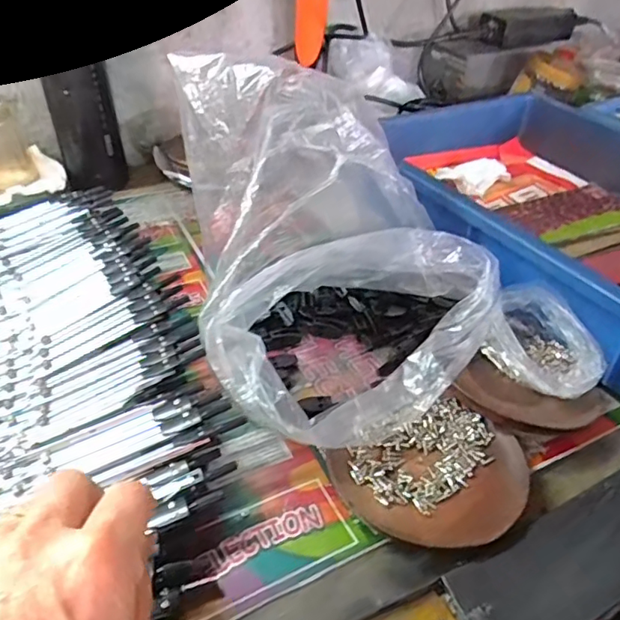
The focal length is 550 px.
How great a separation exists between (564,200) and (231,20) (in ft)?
1.448

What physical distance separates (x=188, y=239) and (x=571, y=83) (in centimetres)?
53.9

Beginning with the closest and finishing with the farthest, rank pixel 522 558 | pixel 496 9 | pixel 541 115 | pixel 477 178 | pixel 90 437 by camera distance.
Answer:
1. pixel 522 558
2. pixel 90 437
3. pixel 477 178
4. pixel 541 115
5. pixel 496 9

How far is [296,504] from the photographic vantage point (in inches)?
12.46

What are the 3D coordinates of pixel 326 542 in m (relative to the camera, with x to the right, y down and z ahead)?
(0.009, 0.126, 0.296)

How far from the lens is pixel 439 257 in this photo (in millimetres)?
424

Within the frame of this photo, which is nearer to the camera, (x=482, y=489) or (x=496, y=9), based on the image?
(x=482, y=489)

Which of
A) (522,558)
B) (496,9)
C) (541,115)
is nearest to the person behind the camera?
(522,558)

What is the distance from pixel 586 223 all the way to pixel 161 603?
514mm

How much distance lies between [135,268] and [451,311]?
9.60 inches

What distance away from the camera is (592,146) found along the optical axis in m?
0.639

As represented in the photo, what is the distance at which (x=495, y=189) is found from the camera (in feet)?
2.043

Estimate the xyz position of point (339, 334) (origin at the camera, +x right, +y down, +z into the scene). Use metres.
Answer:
(0.023, 0.019, 0.425)

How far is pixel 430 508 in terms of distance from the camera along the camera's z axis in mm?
305

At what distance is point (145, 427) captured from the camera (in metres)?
0.316

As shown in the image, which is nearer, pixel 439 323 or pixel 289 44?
pixel 439 323

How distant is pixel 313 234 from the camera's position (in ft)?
1.803

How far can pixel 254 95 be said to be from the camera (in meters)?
0.384

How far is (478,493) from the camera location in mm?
312

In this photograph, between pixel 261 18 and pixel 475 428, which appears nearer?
pixel 475 428

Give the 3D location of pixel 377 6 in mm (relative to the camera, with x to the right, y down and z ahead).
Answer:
(84, -380, 683)

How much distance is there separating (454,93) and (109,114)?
47.4cm

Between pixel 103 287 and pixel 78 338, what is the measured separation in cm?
5.1
